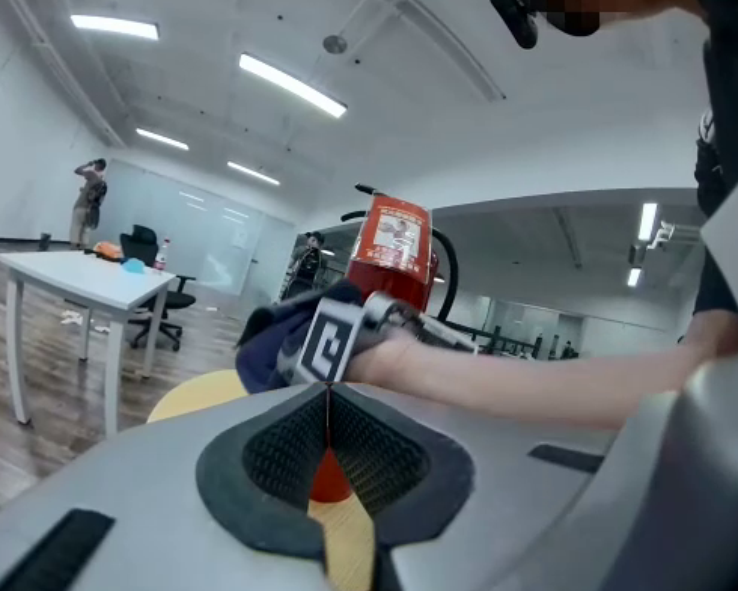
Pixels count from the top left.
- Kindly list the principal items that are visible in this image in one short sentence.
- The image shows a red fire extinguisher, a white table, a black office chair, a bottle, ceiling lights, several people and a gripper.
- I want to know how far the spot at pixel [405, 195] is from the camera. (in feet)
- Somewhere near 9.6 feet.
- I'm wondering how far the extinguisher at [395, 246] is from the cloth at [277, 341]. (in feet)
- Estimated: 0.6 feet.
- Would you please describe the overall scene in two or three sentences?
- The view looks past a grey and black gripper towards a person's outstretched arm and a red fire extinguisher in an indoor room. A white table and a black office chair stand to the left on a wood-patterned floor, and other people are visible in the background. Long ceiling lights illuminate the space.
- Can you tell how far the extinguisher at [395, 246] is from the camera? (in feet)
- About 0.9 feet from the camera.
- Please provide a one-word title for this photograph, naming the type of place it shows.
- Workspace
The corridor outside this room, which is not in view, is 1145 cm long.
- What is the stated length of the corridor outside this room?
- The corridor is stated to be 1145 cm long.
